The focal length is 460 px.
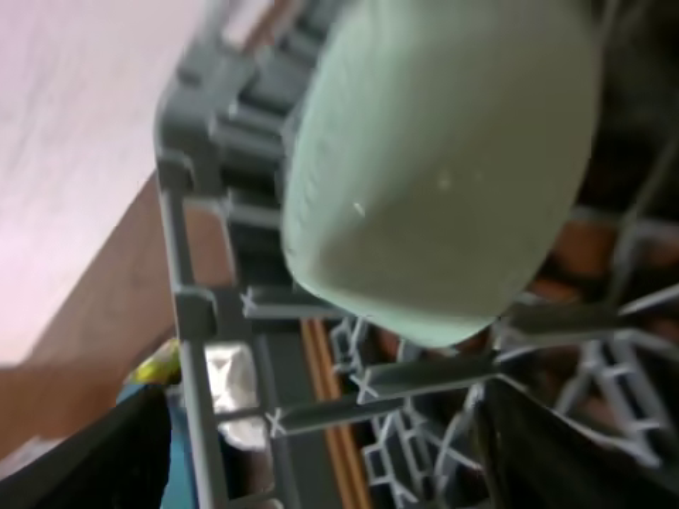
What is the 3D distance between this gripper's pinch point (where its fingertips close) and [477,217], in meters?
0.06

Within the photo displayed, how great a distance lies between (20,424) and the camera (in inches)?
38.24

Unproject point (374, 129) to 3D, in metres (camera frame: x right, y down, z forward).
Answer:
(0.008, -0.031, 0.113)

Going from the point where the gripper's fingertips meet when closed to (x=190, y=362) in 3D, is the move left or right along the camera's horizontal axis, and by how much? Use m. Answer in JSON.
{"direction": "left", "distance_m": 0.070}

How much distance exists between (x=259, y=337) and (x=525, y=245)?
0.589 feet

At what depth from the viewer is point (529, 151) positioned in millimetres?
105

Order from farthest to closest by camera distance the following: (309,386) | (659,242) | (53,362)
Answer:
(53,362)
(309,386)
(659,242)

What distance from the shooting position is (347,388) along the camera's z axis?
26.0 cm

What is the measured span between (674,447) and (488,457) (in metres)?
0.11

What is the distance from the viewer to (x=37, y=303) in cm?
78.0

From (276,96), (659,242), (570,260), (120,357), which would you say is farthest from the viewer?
(120,357)

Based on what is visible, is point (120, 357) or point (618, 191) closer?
point (618, 191)

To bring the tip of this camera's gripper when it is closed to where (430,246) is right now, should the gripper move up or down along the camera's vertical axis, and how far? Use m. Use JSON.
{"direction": "up", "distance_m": 0.036}

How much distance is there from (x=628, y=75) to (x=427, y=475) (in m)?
0.19

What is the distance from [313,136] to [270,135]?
18.4 cm

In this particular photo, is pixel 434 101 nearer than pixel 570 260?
Yes

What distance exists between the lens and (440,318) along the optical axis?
4.79 inches

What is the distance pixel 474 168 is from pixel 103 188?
554mm

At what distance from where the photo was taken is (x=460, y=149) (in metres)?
0.11

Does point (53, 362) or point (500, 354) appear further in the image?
point (53, 362)

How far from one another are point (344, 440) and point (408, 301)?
15.3cm

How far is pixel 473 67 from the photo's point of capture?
10.4 centimetres

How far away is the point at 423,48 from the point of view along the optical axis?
0.11 metres

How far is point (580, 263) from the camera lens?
0.18 metres

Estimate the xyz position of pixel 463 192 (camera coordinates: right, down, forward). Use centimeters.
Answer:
(2.9, -1.4, 10.8)

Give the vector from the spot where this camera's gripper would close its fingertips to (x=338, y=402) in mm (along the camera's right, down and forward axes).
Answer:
(5, 31, 107)

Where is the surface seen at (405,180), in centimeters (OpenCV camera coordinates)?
(1.5, -1.8, 11.0)
